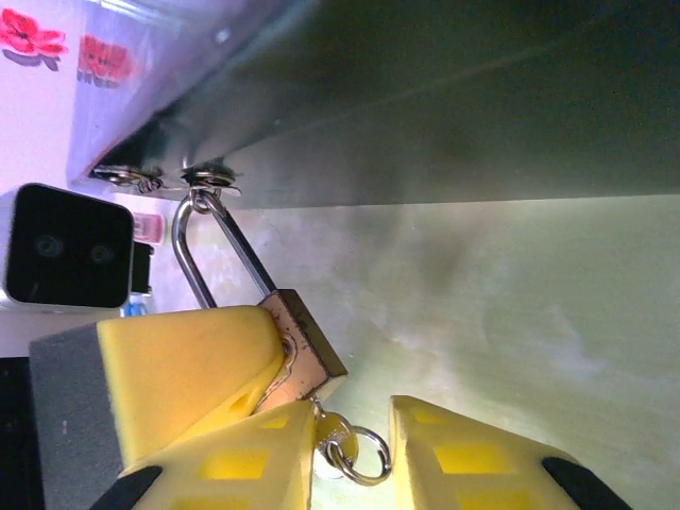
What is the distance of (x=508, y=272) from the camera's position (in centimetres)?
10.3

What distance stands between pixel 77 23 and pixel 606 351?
0.914 metres

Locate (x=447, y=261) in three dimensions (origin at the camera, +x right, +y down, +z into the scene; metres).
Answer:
(0.030, 0.002, 0.118)

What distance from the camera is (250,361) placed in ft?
0.294

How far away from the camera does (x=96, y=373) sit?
8.8 centimetres

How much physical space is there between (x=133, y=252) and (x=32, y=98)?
2.303ft

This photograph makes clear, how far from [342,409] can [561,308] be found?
9.0 centimetres

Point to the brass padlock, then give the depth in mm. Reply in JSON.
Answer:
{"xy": [306, 342], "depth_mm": 92}

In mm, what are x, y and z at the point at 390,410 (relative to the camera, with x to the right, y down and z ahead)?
(10, 32, 85)

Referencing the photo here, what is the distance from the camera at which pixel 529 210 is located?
0.100m

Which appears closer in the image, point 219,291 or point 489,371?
point 489,371

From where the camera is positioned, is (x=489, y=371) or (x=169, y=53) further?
(x=489, y=371)

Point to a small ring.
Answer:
[363, 457]

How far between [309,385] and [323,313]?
0.253ft

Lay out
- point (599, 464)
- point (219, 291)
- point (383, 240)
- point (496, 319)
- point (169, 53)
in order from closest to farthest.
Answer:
1. point (169, 53)
2. point (599, 464)
3. point (496, 319)
4. point (383, 240)
5. point (219, 291)

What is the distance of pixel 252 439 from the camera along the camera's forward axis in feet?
0.237

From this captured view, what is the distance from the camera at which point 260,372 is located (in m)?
0.089

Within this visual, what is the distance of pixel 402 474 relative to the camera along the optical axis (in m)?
0.071

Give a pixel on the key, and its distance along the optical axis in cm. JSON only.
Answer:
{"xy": [342, 434], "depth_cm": 9.1}

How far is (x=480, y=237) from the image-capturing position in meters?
0.110
